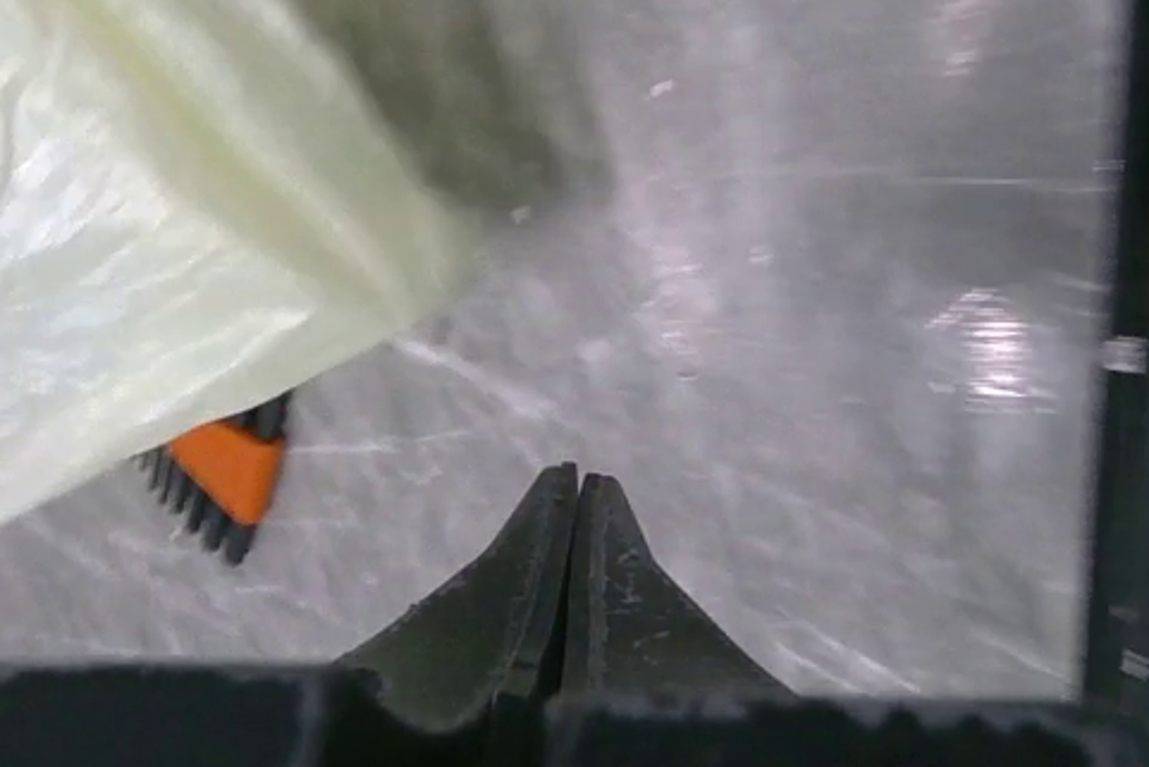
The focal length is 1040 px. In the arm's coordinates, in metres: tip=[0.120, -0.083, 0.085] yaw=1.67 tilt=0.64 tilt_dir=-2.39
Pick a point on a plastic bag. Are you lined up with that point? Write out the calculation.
Plastic bag: pixel (29, 211)
Spot straight below the gripper: (752, 330)
Gap right in the image ~ -0.111 m
Gap up in the image ~ 0.029 m
Image right, in the arm's axes = (cos(yaw), sin(yaw)) = (cos(1.67), sin(1.67)) = (-0.099, 0.995)
Image up, in the arm's axes = (-sin(yaw), cos(yaw)) = (-0.995, -0.099)
Move = gap right * image right + gap up * image up = -0.111 * (-0.099, 0.995) + 0.029 * (-0.995, -0.099) = (-0.018, -0.113) m
Goal = tip + move = (0.120, -0.083) + (-0.018, -0.113) = (0.102, -0.196) m
Length of the move = sqrt((-0.018)**2 + (-0.113)**2) = 0.114 m
Lined up (within 0.02 m)? 0.114 >= 0.02, so no
